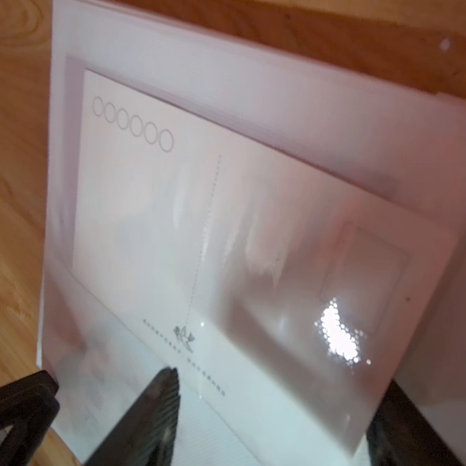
What is the depth gap between the gripper fingertips and the white card, along the approach direction only, in inches? Number only.
=> 0.8
Which way, up or down in the wrist camera picture, should the jaws move so they point straight at the white card?
=> up
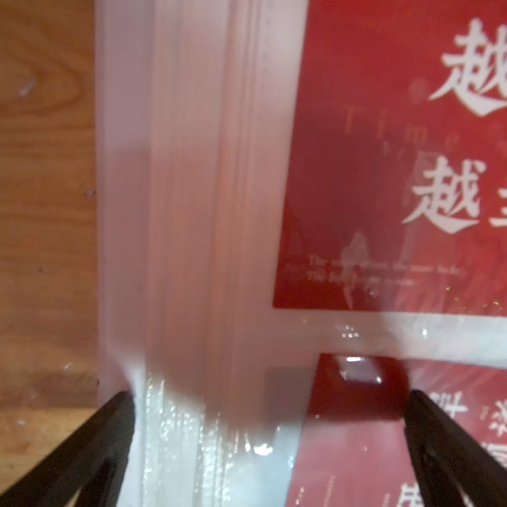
What is the depth gap between the gripper fingertips and the red card at pixel (479, 183), along the approach direction only, in inches? Number only.
=> 0.8
Which way, up or down in the wrist camera picture, should the jaws move so they point straight at the red card at pixel (479, 183)?
=> up
